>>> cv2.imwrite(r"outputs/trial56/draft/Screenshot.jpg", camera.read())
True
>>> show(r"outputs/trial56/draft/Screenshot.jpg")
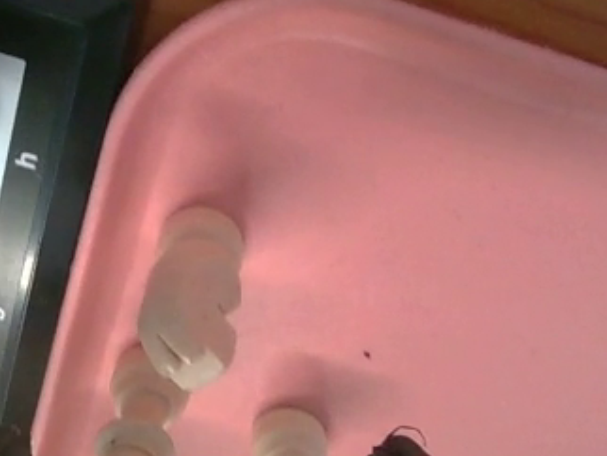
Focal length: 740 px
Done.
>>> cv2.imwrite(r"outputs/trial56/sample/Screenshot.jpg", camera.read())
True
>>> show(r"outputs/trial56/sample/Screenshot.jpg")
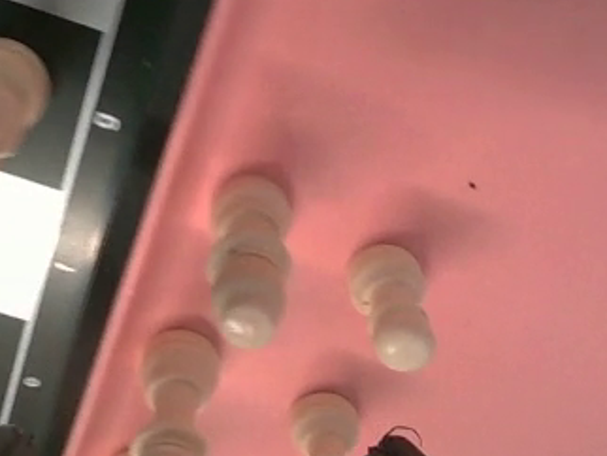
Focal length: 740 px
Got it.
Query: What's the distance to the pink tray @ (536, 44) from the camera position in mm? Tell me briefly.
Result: 141 millimetres.
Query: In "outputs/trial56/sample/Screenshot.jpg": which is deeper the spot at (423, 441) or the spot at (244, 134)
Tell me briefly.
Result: The spot at (423, 441).
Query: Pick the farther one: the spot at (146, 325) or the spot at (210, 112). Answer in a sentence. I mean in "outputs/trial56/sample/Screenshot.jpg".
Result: My answer is the spot at (146, 325).
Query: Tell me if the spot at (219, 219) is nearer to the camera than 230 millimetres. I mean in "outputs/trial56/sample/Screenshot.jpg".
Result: Yep
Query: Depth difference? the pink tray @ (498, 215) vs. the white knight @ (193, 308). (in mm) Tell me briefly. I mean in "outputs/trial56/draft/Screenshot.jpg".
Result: About 29 millimetres.
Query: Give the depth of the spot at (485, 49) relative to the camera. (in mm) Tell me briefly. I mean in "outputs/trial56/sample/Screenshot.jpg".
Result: Roughly 141 millimetres from the viewpoint.
